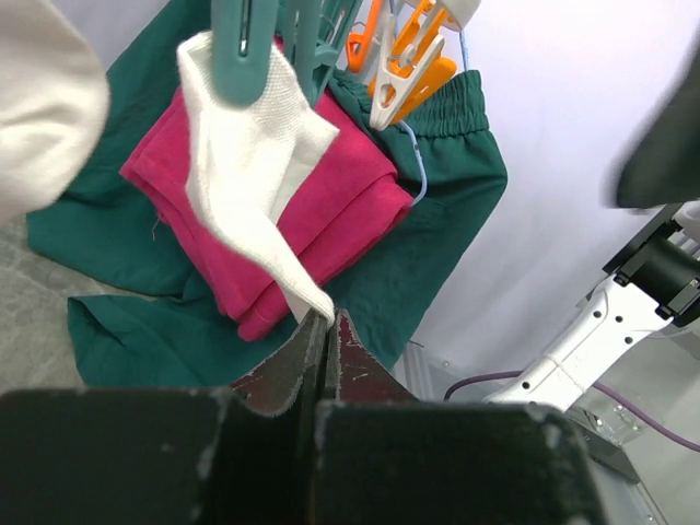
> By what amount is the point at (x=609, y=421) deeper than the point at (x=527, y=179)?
Approximately 0.256 m.
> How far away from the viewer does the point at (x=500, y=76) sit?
Approximately 0.562 m.
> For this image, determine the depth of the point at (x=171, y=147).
Approximately 0.429 m.
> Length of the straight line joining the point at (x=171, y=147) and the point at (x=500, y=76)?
Approximately 0.423 m.
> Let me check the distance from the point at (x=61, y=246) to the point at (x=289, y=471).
Approximately 0.556 m.
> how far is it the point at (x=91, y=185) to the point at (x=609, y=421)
Approximately 1.037 m.
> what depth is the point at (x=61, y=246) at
Approximately 0.500 m.
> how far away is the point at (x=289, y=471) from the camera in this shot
Approximately 0.056 m.
